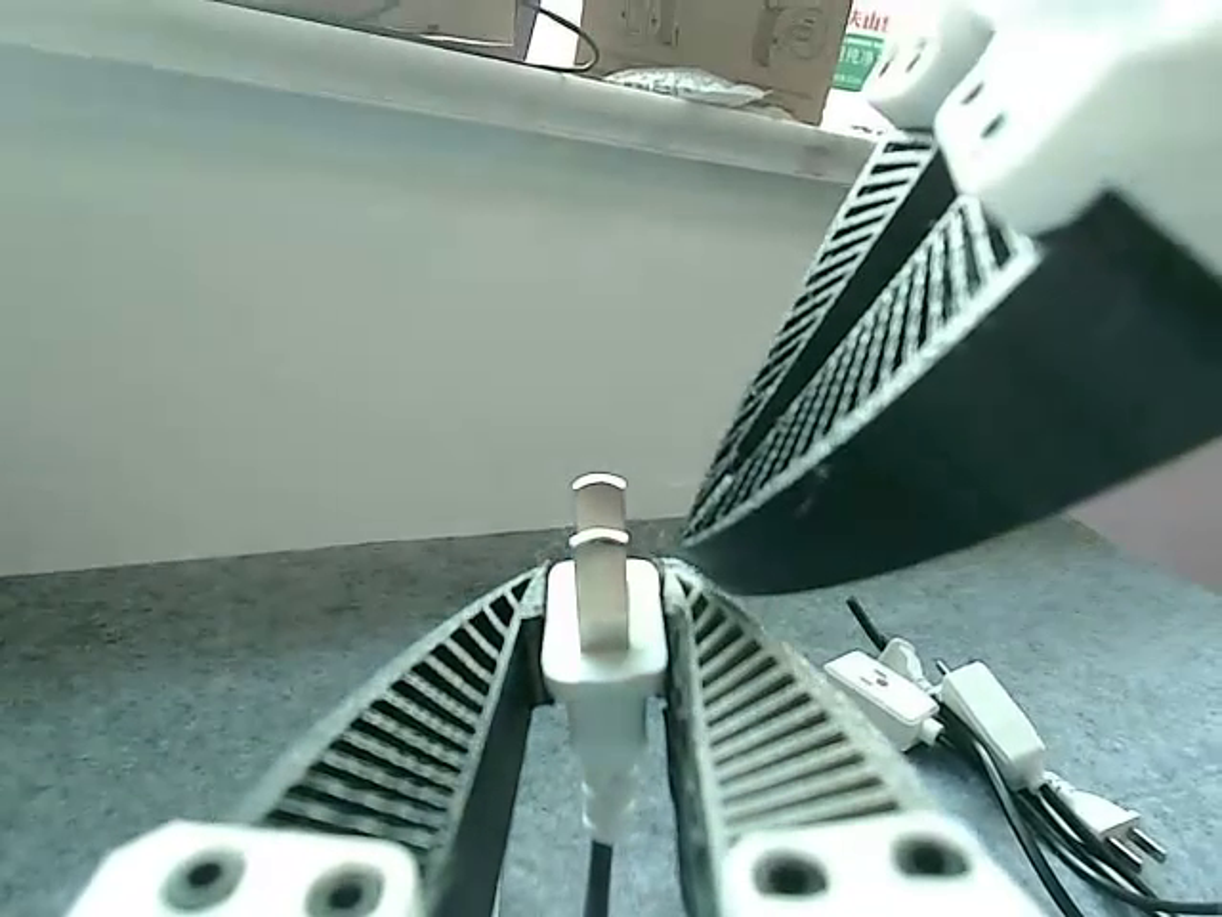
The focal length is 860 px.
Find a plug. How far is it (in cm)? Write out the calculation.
Position in the image: (602, 640)
Opposite edges: (541, 659), (667, 659)
Apparent size = 667 - 541 = 126 px
Real size ≈ 1.6 cm
Depth = focal length · real size / apparent size = 860 · 1.6 / 126 = 10.9 cm
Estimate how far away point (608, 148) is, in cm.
49.2
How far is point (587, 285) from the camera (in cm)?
51.7
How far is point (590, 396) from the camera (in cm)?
54.2
